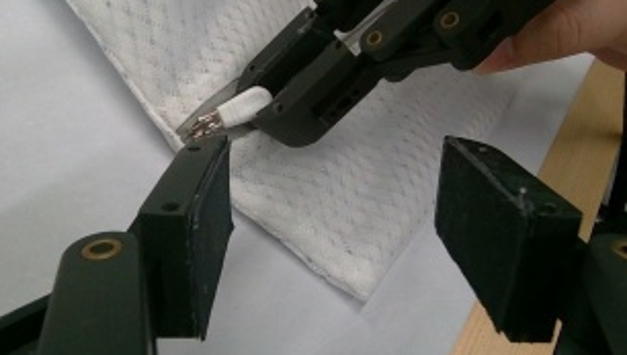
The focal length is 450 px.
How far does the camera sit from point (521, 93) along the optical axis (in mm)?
252

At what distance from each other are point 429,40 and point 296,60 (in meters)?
0.05

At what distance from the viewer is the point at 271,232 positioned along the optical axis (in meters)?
0.15

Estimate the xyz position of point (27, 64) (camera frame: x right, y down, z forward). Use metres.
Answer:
(-0.099, -0.039, 0.147)

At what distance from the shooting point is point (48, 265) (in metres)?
0.12

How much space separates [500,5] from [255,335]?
12.0cm

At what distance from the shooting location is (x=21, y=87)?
14.2 centimetres

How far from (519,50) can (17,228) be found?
0.555ft

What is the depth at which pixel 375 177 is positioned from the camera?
0.18 metres

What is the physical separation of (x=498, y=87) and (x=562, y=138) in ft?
0.22

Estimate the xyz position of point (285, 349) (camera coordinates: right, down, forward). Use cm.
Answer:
(-0.9, 5.4, 14.0)

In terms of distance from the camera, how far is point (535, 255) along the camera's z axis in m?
0.07

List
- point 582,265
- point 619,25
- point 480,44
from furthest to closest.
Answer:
point 619,25 → point 480,44 → point 582,265

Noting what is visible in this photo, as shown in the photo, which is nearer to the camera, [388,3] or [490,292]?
[490,292]

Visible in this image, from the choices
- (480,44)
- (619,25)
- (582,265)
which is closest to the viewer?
(582,265)

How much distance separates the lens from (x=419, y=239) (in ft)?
0.59

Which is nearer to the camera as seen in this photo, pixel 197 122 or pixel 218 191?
pixel 218 191

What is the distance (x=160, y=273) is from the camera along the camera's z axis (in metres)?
0.07

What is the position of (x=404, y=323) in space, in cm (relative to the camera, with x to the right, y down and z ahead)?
(3.2, 5.2, 16.1)

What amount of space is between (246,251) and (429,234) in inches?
3.01

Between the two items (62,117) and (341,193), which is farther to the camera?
(341,193)

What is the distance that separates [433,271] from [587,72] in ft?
0.67

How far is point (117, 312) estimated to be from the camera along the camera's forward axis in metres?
0.06
